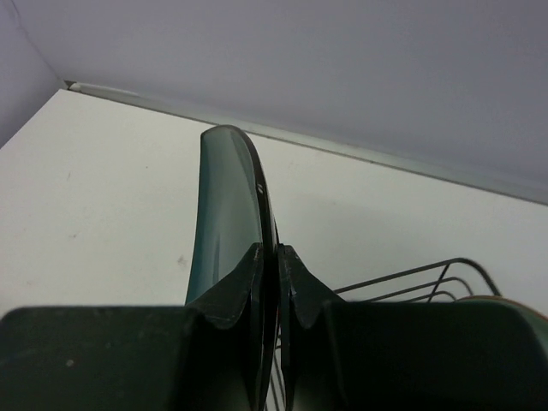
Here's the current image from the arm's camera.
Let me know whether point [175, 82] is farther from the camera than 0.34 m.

Yes.

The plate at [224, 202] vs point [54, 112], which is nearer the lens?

The plate at [224, 202].

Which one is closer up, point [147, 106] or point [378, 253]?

Point [378, 253].

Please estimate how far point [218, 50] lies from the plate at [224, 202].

About 0.403 m.

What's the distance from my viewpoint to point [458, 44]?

About 0.388 m.

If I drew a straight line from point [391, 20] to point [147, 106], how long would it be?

About 0.490 m.

